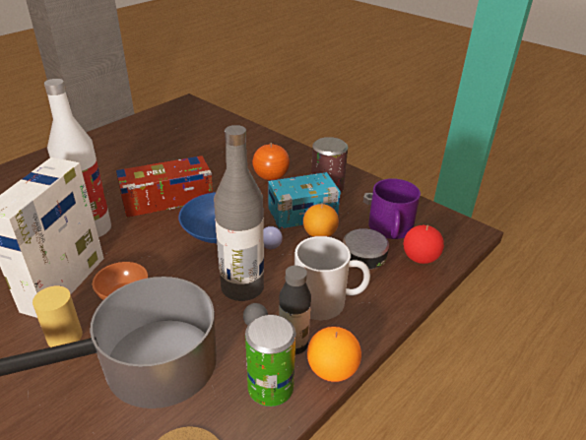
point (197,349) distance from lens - 71.1 centimeters
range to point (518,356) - 195.5 centimeters
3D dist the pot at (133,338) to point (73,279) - 17.0 centimeters
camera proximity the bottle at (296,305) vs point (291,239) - The bottle at (296,305)
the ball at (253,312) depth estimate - 83.7 centimeters
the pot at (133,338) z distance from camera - 83.1 centimeters
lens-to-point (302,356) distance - 81.6 centimeters
